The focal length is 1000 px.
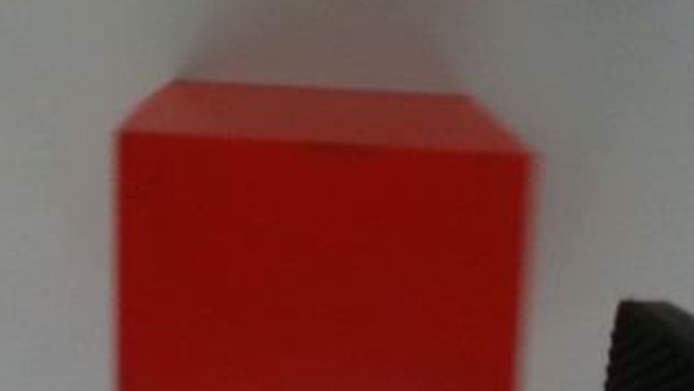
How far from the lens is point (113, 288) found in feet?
0.553

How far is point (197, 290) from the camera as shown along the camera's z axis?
0.417 feet

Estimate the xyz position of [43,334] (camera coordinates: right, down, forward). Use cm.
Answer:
(-5.2, 2.4, 16.8)

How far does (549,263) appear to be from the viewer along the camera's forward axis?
0.168 meters

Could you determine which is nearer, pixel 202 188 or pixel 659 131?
pixel 202 188

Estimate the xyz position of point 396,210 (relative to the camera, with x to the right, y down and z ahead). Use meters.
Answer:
(0.006, 0.002, 0.127)

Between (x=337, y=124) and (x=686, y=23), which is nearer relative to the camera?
(x=337, y=124)

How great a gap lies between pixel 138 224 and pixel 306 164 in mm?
23

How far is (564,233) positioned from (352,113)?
1.77 inches

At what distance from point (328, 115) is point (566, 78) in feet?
0.140

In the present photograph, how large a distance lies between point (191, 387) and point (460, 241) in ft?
0.130

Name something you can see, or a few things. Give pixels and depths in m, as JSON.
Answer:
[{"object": "red cube", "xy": [317, 312], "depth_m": 0.128}]

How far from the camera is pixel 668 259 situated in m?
0.168

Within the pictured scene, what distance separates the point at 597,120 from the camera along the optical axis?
0.162m

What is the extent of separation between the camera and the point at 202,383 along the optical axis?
0.130m

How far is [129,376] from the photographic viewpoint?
13.0 cm

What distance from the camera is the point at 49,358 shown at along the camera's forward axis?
0.169 metres
